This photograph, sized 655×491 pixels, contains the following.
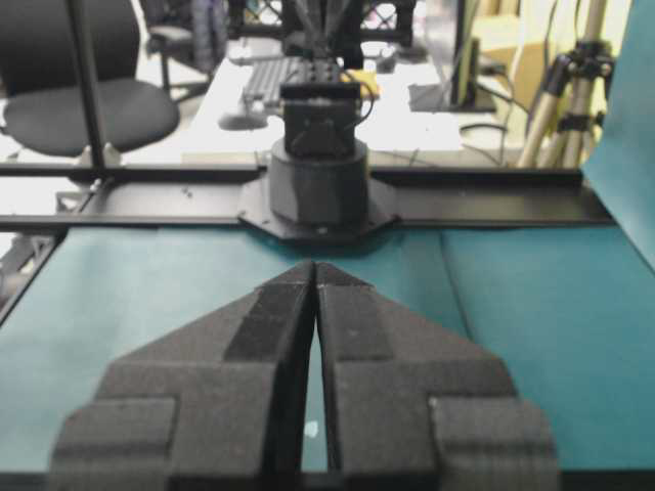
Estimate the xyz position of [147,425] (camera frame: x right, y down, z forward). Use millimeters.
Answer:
(-21, 20, 79)

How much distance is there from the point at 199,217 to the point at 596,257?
1.413 feet

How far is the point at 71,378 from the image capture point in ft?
1.663

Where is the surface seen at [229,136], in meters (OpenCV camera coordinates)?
(-0.152, -0.193, 1.083)

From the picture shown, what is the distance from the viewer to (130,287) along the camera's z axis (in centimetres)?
61.9

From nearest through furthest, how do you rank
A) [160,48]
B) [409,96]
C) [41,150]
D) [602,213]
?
[602,213] → [409,96] → [41,150] → [160,48]

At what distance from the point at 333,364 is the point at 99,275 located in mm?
580

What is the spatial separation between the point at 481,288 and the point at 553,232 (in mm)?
162

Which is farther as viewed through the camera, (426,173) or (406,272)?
(426,173)

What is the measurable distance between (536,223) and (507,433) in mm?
715

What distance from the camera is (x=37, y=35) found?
176.5 cm

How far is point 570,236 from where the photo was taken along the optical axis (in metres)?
0.737

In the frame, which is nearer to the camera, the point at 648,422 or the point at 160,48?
the point at 648,422

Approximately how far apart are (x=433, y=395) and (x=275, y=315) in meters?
0.039

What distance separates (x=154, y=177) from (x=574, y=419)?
569 mm

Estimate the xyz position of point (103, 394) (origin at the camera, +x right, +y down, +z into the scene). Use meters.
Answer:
(-0.027, 0.017, 0.082)

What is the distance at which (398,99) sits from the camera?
1.311m

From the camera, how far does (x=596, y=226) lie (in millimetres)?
761

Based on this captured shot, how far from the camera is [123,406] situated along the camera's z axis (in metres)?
0.081

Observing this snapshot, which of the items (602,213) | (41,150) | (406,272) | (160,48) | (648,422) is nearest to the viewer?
(648,422)

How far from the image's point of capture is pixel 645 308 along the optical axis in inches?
24.42

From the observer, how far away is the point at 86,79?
2.521 ft

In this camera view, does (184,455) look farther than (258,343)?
No
